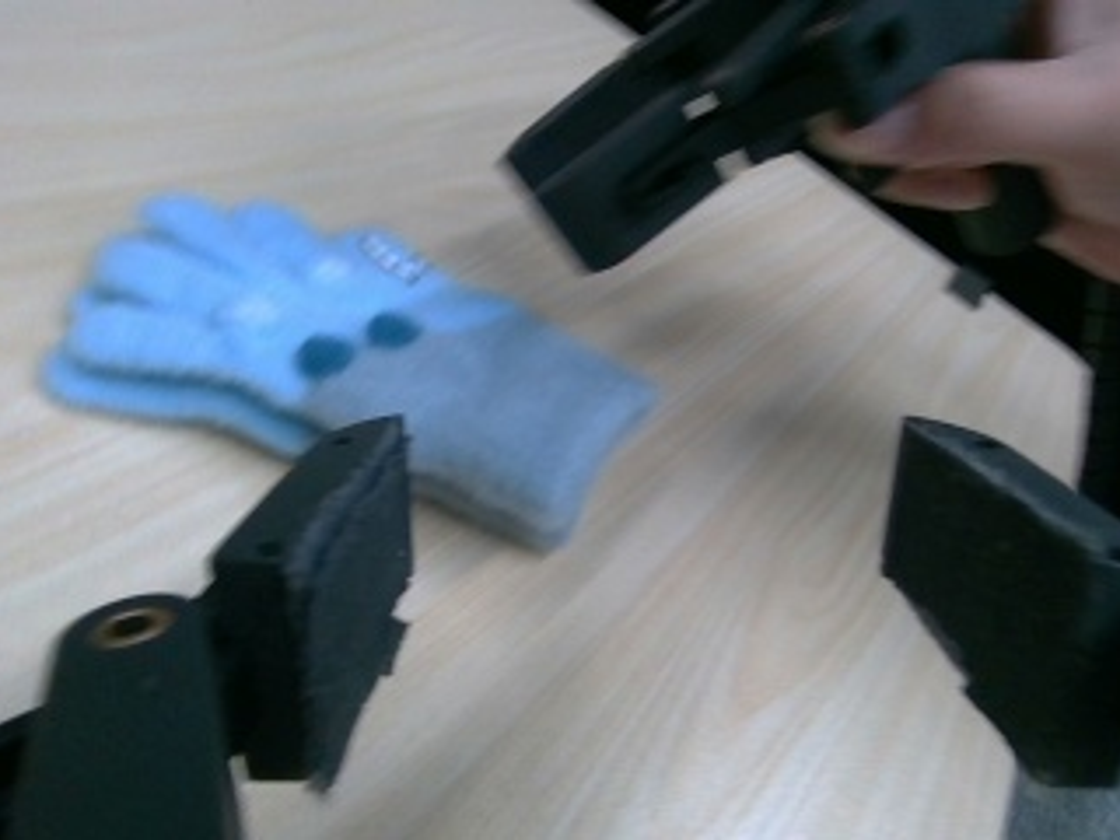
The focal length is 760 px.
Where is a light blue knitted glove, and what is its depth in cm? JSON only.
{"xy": [260, 330], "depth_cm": 18.0}
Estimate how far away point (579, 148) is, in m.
0.200
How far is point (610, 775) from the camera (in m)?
0.157
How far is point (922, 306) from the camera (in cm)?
38.7
